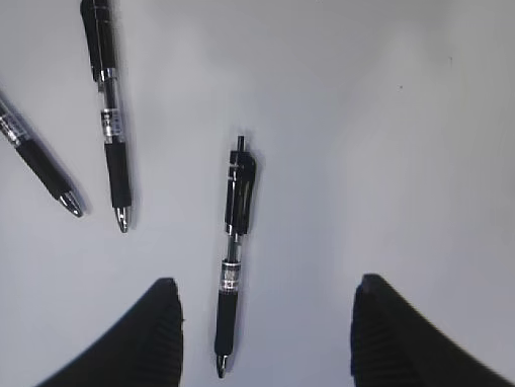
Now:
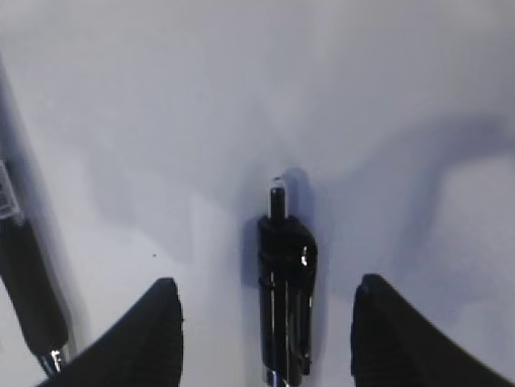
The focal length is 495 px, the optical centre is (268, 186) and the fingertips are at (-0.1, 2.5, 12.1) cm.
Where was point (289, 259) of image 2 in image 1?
[243, 166]
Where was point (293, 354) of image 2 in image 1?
[240, 215]
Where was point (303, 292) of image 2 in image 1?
[249, 182]
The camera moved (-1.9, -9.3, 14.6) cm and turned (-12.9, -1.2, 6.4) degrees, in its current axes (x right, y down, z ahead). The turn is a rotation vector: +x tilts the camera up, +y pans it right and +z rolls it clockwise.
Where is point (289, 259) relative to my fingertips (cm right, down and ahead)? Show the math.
Match in image 1: (243, 166)
Lens distortion: small
Without the rotation = (243, 166) rotated by (12.9, 1.2, -6.4) degrees = (244, 54)
Parallax in y = 54 - 259 = -205 px
Pixels from centre = 54 - 186 = -132 px
Depth = (focal length × move down - pixels from centre × move ahead) / parallax = (495 × (-9.3) - (-132) × 14.6) / (-205) = (-4603.5 - (-1927.2)) / (-205) = -2676.3 / (-205) = 13.1 cm
Right of the camera = (x - centre x) × depth / focal length = (289 - 268) × 13.1 / 495 = 0.6 cm
Down from the camera = (y - centre y) × depth / focal length = (259 - 186) × 13.1 / 495 = 1.9 cm
Offset = (right, down, depth) - fingertips = (0.6, 1.9, 13.1) - (-0.1, 2.5, 12.1) = (0.7, -0.6, 1.0) cm
Between the fingers? maybe
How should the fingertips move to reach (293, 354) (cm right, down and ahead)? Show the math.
Match in image 1: (240, 215)
Lens distortion: small
Without the rotation = (240, 215) rotated by (12.9, 1.2, -6.4) degrees = (247, 105)
Parallax in y = 105 - 354 = -249 px
Pixels from centre = 105 - 186 = -81 px
Depth = (focal length × move down - pixels from centre × move ahead) / parallax = (495 × (-9.3) - (-81) × 14.6) / (-249) = (-4603.5 - (-1182.6)) / (-249) = -3420.9 / (-249) = 13.7 cm
Right of the camera = (x - centre x) × depth / focal length = (293 - 268) × 13.7 / 495 = 0.7 cm
Down from the camera = (y - centre y) × depth / focal length = (354 - 186) × 13.7 / 495 = 4.6 cm
Offset = (right, down, depth) - fingertips = (0.7, 4.6, 13.7) - (-0.1, 2.5, 12.1) = (0.8, 2.1, 1.6) cm
Between the fingers? no
